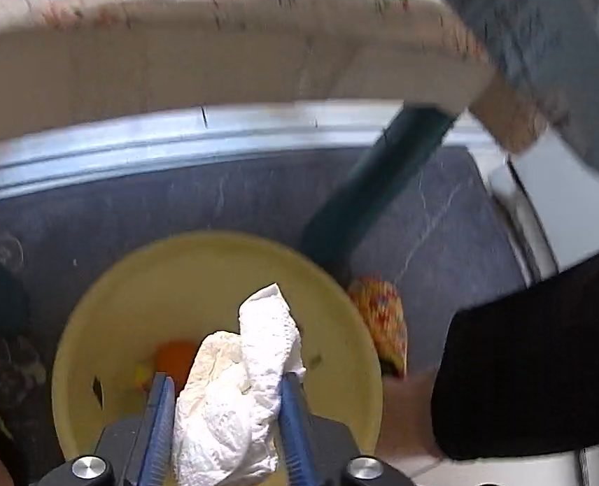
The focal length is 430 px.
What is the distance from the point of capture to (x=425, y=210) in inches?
28.23

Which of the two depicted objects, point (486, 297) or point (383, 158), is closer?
point (383, 158)

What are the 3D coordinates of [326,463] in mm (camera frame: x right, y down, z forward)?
(7, 45, 80)

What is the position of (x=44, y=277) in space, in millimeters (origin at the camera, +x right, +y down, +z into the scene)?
(-324, 40, 481)

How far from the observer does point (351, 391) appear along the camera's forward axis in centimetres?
31.8

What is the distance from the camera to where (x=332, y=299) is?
0.311 m

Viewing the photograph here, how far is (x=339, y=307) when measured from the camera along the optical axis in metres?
0.309

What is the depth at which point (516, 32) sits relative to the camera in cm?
8.1

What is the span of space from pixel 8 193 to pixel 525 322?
2.083 ft

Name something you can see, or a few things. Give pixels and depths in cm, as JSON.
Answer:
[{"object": "yellow trash bin", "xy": [337, 326], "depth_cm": 32.0}, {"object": "crumpled white tissue", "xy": [236, 403], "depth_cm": 11.2}, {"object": "dark blue mat", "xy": [225, 201], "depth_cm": 60.8}]

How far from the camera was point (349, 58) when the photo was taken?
209 mm

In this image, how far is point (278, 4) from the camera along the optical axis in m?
0.172

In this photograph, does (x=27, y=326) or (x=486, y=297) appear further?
(x=486, y=297)

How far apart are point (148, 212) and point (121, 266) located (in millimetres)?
316

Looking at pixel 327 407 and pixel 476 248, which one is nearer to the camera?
pixel 327 407

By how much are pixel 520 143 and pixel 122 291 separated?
0.341 meters

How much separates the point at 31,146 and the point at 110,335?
42.0 cm

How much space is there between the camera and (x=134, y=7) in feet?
0.477
